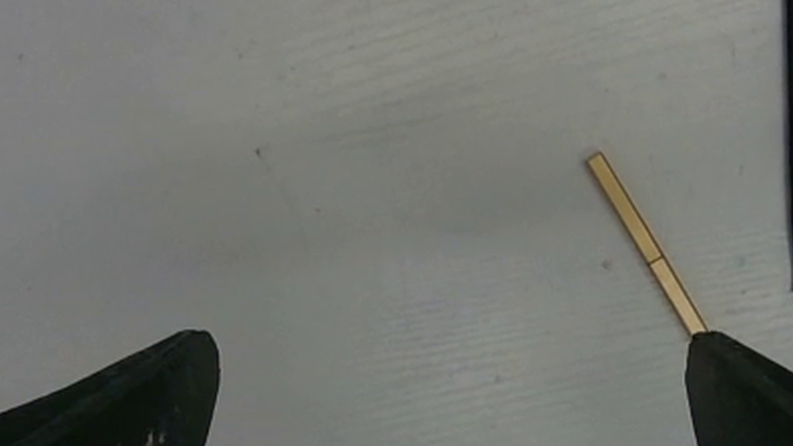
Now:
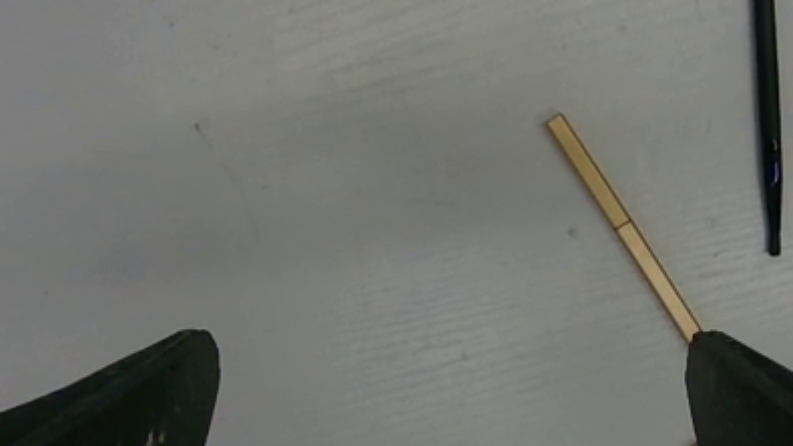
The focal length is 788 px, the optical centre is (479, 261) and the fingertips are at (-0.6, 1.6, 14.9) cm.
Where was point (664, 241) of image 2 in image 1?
[694, 277]
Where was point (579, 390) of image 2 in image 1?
[607, 417]
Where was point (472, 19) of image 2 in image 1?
[521, 62]
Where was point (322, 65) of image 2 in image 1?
[377, 99]
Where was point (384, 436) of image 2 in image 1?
out of view
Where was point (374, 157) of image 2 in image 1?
[422, 187]
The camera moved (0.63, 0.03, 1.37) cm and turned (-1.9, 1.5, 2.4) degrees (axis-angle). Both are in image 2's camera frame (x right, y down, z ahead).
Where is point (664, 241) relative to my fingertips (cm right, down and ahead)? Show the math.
Match in image 1: (694, 277)
Lens distortion: small
Without the rotation = (694, 277) rotated by (1.9, -1.5, -2.4) degrees = (672, 242)
Parallax in x = 672 - 664 = 8 px, too small to triangulate
Depth by eye ≈ 25.1 cm
Right of the camera = (x - centre x) × depth / focal length = (664 - 479) × 25.1 / 788 = 5.9 cm
Down from the camera = (y - centre y) × depth / focal length = (241 - 261) × 25.1 / 788 = -0.6 cm
From the fingertips = (right, down, depth) - fingertips = (5.9, -0.6, 25.1) - (-0.6, 1.6, 14.9) = (6.5, -2.2, 10.2) cm
If I closed now, would that point be between the fingertips? no
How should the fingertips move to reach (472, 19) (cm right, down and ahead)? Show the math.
Match in image 1: (521, 62)
Lens distortion: small
Without the rotation = (521, 62) rotated by (1.9, -1.5, -2.4) degrees = (492, 33)
Parallax in x = 492 - 472 = 20 px
Pixels from centre = 492 - 479 = 13 px
Depth = (focal length × move right - pixels from centre × move ahead) / parallax = (788 × 0.63 - 13 × 1.37) / 20 = (496.44 - 17.81) / 20 = 478.63 / 20 = 23.9 cm
Right of the camera = (x - centre x) × depth / focal length = (472 - 479) × 23.9 / 788 = -0.2 cm
Down from the camera = (y - centre y) × depth / focal length = (19 - 261) × 23.9 / 788 = -7.3 cm
From the fingertips = (right, down, depth) - fingertips = (-0.2, -7.3, 23.9) - (-0.6, 1.6, 14.9) = (0.4, -8.9, 9.0) cm
If I closed now, would that point be between the fingertips? no
